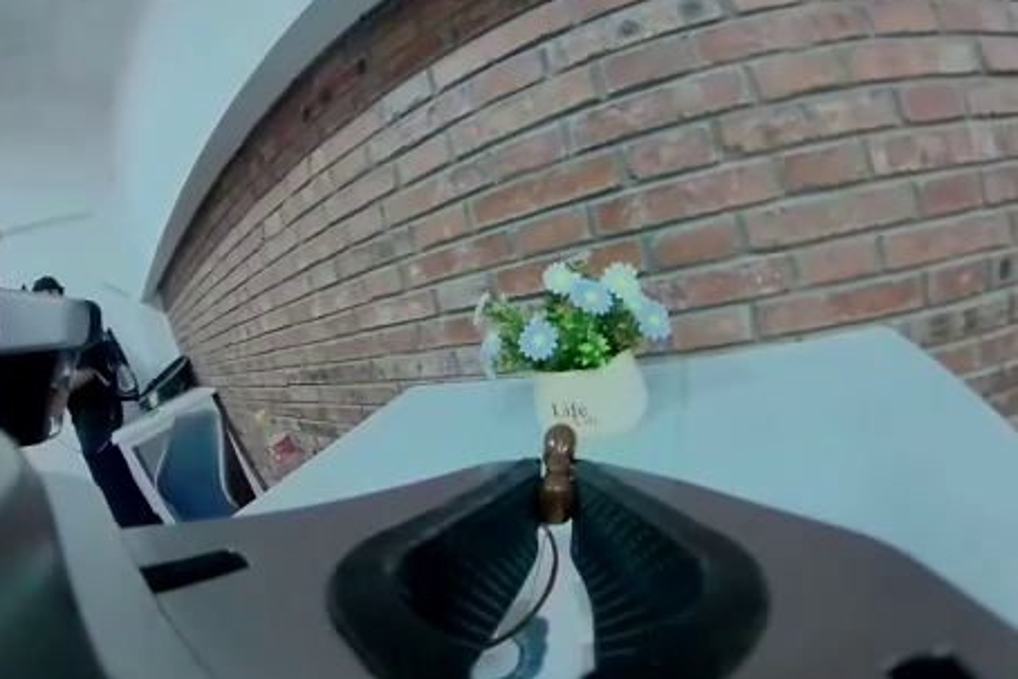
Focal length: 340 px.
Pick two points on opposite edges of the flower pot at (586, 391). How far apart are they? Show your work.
True size ≈ 11.9 cm
Edges: (536, 413), (645, 387)
Size in the image = √((645 − 536)² + (413 − 387)²) = 112 px
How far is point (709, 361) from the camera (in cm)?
42.2
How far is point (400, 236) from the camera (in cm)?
56.5
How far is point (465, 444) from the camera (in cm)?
39.9
